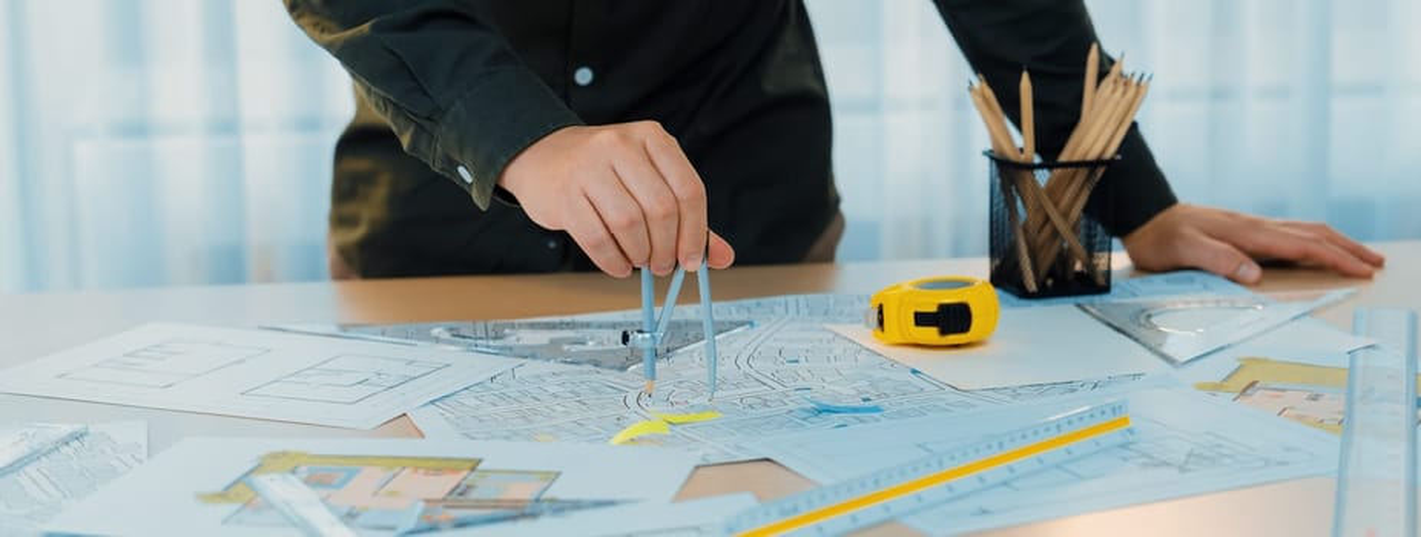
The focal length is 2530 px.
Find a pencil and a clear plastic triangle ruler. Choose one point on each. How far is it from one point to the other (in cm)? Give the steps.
Pencil: at (1027, 120), depth ≈ 173.1 cm
Clear plastic triangle ruler: at (1200, 321), depth ≈ 163.3 cm
Difference in the image plane ≈ 16.8 cm
Depth difference = 173.1 - 163.3 = 9.8 cm
Total distance = √(difference in the image plane² + depth difference²) = √(16.8² + 9.8²) = 19.4 cm
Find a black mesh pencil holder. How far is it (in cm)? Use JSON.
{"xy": [1047, 229], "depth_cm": 174.0}
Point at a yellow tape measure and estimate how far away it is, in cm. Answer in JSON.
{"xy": [935, 312], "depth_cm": 155.2}
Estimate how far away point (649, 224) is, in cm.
145.3
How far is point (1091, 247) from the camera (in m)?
1.739
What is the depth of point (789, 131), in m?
1.999
